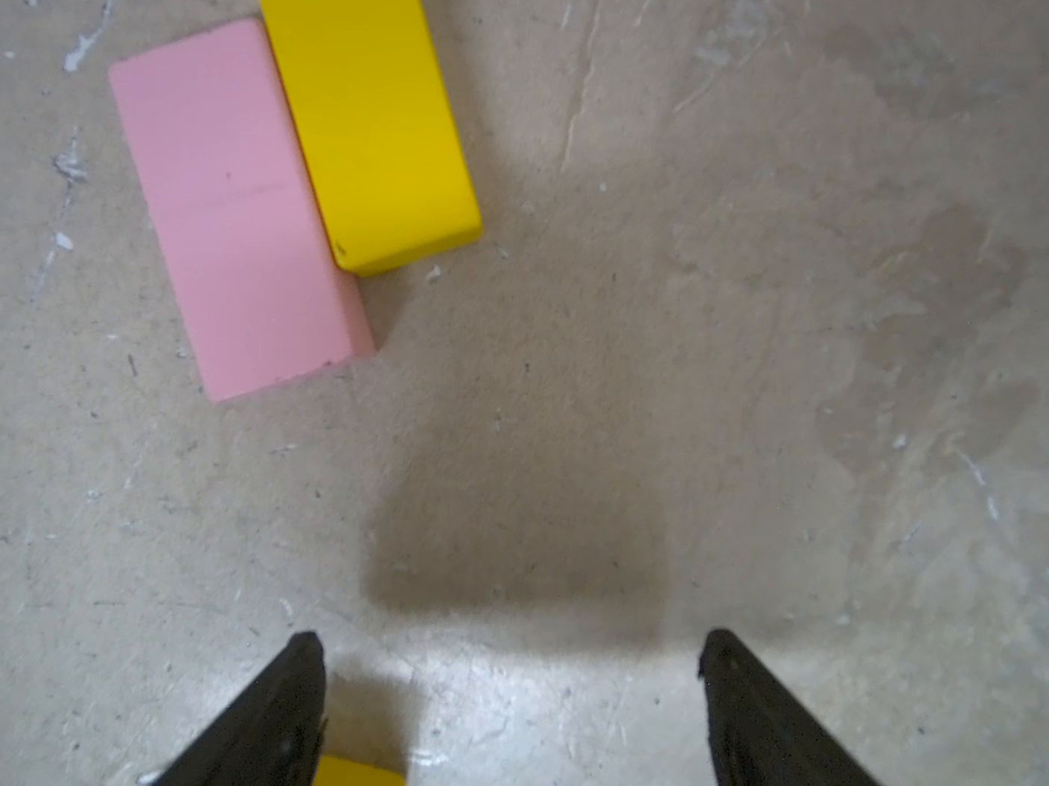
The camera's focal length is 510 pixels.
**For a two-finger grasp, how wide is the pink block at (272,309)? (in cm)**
2.9 cm

